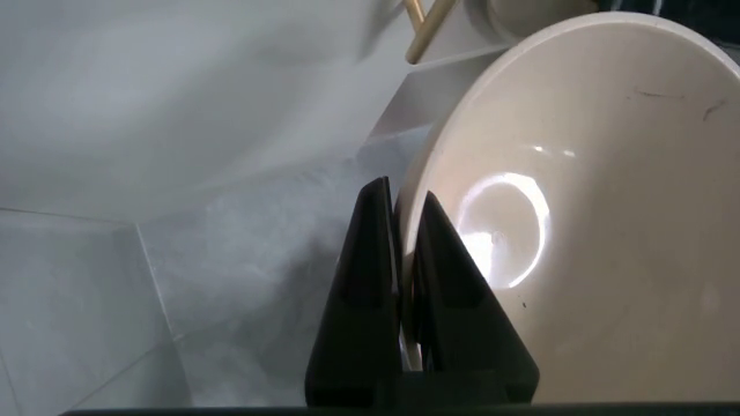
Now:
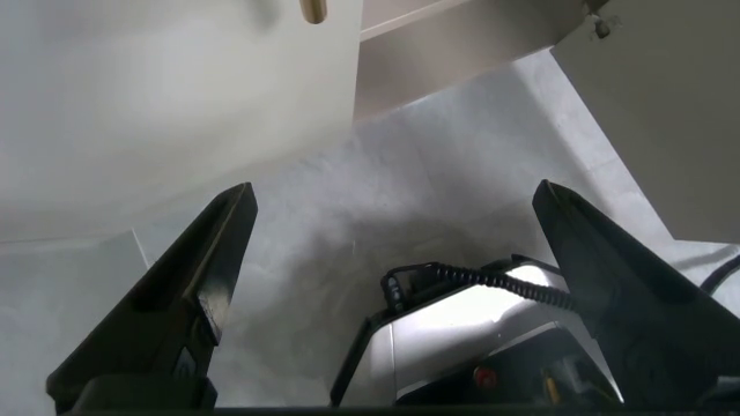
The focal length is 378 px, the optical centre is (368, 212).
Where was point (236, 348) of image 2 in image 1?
[227, 345]
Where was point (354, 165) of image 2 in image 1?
[350, 182]
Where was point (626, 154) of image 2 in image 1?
hidden
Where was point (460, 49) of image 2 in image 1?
[451, 90]
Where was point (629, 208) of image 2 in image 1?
hidden
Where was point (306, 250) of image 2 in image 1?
[302, 255]
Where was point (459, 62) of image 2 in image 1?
[450, 101]
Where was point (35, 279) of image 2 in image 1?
[64, 258]
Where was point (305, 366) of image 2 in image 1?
[293, 365]
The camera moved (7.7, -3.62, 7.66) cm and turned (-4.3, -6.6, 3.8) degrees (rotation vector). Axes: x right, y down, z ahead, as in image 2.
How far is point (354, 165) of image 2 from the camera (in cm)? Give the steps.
Same point in image 1: (350, 182)
Lens distortion: small
With the camera's turn undone = (350, 182) rotated by (4.3, 6.6, -3.8) degrees = (391, 153)
Parallax in x = 391 − 354 = 37 px
Pixels from centre = 391 − 368 = 23 px
Depth = (focal length × move right − pixels from centre × move ahead) / parallax = (378 × 7.7 − 23 × 7.66) / 37 = (2910.6 − 176.18) / 37 = 2734.42 / 37 = 73.9 cm
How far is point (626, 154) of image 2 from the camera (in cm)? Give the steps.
Same point in image 1: hidden, so can't triangulate
Estimated depth ≈ 62.4 cm
